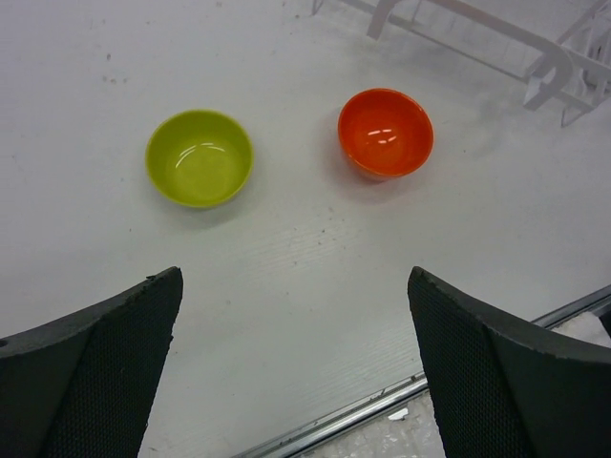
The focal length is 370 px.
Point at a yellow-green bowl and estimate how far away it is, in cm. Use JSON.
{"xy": [199, 157], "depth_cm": 43.3}
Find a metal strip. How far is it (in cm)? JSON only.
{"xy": [382, 401], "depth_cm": 39.7}
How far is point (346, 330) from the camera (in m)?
0.41
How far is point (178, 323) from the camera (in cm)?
39.4
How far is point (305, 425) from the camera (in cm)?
38.3
